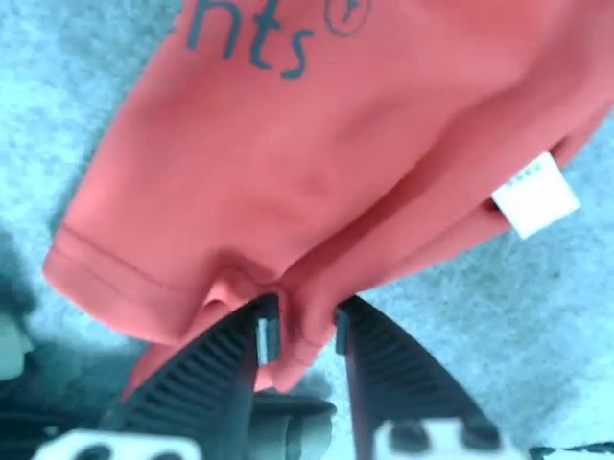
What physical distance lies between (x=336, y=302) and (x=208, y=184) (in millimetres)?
49

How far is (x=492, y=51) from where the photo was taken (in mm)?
101

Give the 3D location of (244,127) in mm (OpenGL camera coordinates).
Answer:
(-13, 24, -107)

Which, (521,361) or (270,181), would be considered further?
(521,361)

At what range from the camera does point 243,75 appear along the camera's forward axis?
0.105m

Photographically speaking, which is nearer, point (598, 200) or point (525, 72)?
point (525, 72)

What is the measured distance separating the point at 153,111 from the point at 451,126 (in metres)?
0.074

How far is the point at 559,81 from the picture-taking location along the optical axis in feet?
0.336

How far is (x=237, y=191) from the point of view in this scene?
0.373 feet

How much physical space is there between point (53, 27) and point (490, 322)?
0.172 meters

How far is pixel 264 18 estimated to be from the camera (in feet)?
0.326

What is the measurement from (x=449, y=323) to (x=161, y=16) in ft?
0.465

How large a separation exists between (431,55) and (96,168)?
0.283 ft

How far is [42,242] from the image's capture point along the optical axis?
0.414 ft

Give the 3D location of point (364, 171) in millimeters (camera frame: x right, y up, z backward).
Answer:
(17, 15, -115)

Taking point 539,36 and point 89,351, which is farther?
point 89,351

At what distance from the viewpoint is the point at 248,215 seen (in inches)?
4.63

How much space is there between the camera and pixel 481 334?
0.177 m

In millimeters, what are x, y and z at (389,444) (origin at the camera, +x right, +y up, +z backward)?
(16, -38, -77)

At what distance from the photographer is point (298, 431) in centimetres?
15.9

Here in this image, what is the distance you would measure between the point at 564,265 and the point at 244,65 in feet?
0.440
